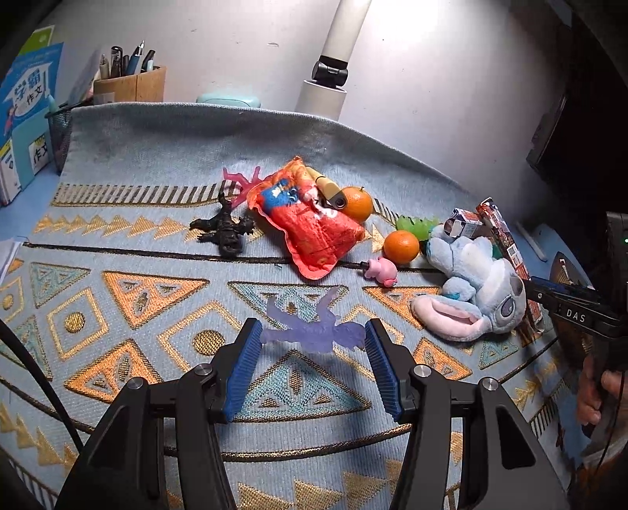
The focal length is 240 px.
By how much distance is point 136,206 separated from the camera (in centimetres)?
17.8

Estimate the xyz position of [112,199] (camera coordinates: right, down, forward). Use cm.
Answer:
(-19.9, -6.3, 17.4)

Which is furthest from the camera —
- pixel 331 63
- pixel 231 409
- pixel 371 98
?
pixel 371 98

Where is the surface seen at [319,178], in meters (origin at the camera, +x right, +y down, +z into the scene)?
(0.006, -0.064, 0.178)

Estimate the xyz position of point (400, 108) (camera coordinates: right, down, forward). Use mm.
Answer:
(127, -218, 276)

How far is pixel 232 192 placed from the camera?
0.648 ft

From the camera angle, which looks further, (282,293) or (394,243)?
(394,243)

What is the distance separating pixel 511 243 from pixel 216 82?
0.39 m

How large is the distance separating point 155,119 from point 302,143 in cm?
15.5

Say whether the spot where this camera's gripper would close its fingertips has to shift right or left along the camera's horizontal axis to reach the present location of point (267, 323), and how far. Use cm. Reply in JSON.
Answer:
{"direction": "left", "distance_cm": 2.7}

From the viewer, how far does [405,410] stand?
2.37 inches

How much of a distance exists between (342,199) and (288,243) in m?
0.05

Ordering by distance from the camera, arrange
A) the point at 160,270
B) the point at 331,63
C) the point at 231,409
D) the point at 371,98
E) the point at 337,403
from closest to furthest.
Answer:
the point at 231,409, the point at 337,403, the point at 160,270, the point at 331,63, the point at 371,98

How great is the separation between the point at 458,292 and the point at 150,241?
0.26 metres

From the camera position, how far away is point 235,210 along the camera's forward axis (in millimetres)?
189

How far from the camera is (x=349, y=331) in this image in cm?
11.4

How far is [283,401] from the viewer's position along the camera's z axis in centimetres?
11.4

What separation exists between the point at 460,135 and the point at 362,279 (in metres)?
0.33

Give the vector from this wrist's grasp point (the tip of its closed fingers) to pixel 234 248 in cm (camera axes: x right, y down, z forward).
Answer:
(-5.5, -4.5, 3.7)

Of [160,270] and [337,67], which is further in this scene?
[337,67]

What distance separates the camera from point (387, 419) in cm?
11.8

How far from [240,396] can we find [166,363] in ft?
0.20

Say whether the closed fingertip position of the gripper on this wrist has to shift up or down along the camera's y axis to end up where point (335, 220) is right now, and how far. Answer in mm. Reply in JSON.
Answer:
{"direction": "up", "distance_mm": 64}

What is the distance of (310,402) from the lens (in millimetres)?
117

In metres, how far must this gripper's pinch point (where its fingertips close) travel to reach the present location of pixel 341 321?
0.04

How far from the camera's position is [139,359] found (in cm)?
10.3

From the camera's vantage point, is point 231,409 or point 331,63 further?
point 331,63
